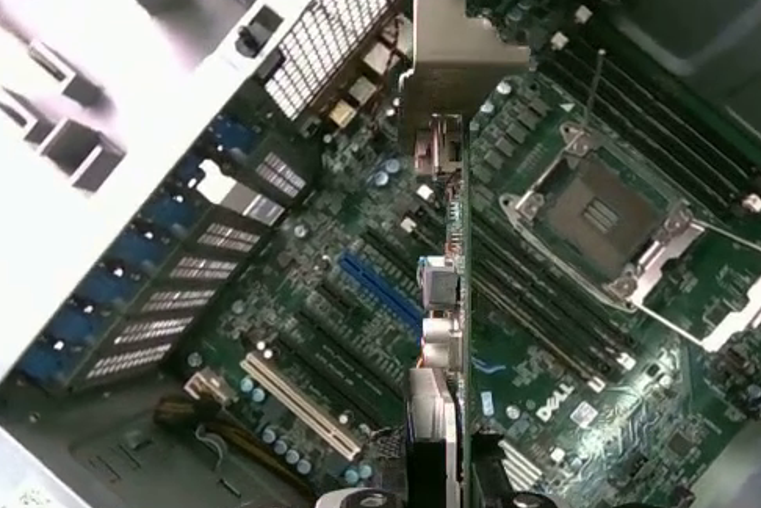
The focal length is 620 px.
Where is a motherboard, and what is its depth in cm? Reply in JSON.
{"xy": [649, 298], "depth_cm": 35.7}
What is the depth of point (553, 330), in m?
0.356
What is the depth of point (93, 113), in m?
0.391
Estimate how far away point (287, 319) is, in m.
0.368
